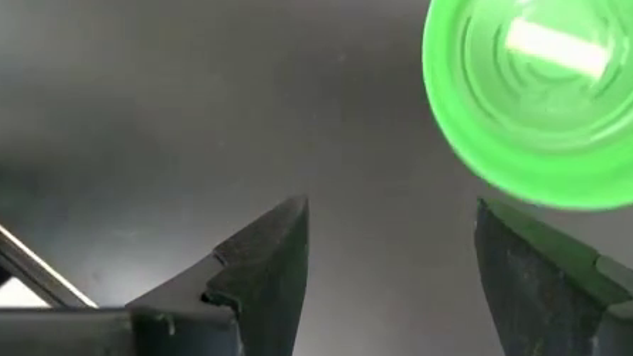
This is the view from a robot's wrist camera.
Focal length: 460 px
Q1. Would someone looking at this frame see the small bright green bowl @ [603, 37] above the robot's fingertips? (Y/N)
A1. Y.

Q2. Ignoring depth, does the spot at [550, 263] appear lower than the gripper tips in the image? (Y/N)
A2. Y.

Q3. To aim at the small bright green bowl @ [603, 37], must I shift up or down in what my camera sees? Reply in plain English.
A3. Move the hand up.

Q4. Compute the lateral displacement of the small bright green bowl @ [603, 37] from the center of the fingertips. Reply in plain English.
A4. For the small bright green bowl @ [603, 37]: 10.9 cm right.

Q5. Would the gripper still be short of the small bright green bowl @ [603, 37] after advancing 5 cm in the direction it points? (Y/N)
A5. Y.

